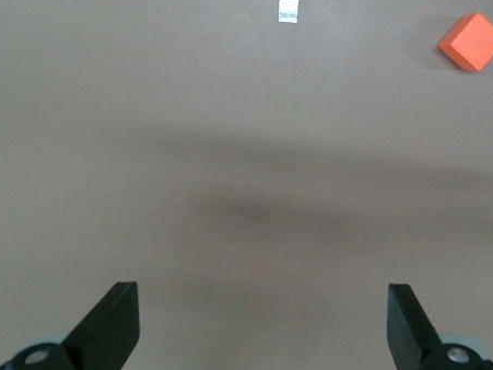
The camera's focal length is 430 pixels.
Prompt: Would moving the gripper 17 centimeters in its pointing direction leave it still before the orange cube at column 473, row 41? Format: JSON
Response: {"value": true}

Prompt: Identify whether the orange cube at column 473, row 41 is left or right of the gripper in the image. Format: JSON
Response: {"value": "right"}

